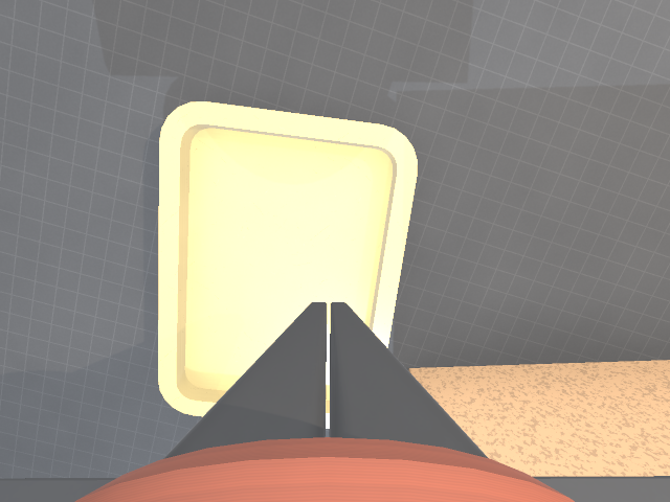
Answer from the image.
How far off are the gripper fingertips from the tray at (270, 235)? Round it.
5 cm.
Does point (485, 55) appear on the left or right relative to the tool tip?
Right.
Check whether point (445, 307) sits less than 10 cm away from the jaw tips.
Yep.
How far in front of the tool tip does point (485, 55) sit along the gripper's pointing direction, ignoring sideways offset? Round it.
7 cm.
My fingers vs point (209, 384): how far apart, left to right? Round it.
6 cm left.
